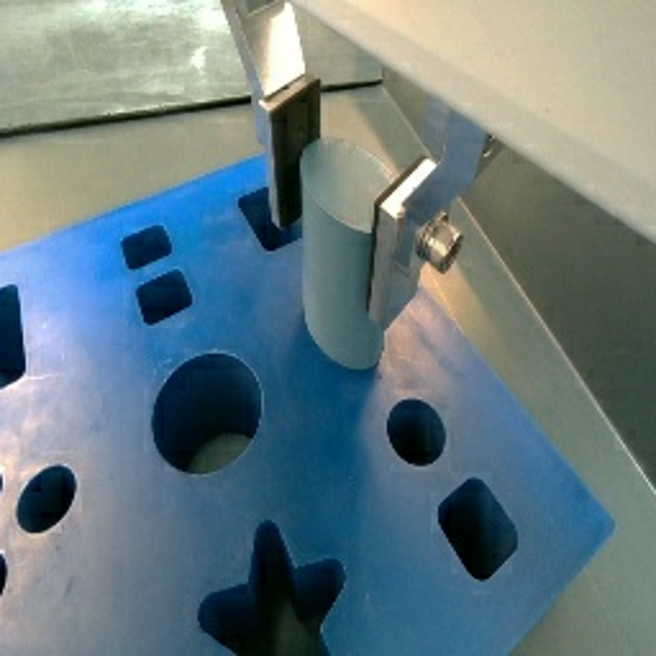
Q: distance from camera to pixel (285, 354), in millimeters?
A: approximately 177 millimeters
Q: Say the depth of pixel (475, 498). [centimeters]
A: approximately 15.2 centimeters
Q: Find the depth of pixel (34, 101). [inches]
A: approximately 14.2 inches
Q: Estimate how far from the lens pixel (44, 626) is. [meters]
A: approximately 0.122 meters
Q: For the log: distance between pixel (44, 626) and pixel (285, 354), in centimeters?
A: approximately 10.7 centimeters
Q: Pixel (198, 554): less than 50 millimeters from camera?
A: no
